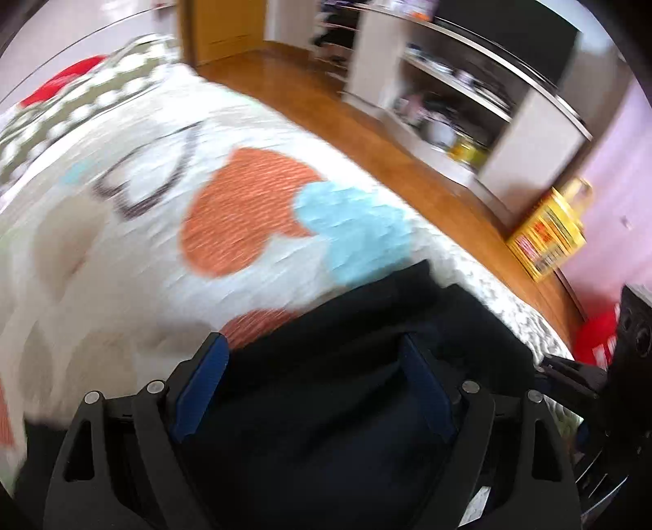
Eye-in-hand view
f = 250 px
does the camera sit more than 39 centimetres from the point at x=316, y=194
no
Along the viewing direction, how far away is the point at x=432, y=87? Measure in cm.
99.9 centimetres
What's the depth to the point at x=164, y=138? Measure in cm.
20.5 centimetres
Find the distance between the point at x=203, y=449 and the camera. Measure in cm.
9.6 centimetres
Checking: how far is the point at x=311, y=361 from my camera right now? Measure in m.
0.120 metres
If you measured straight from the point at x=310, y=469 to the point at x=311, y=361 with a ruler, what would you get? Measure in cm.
5.9 centimetres
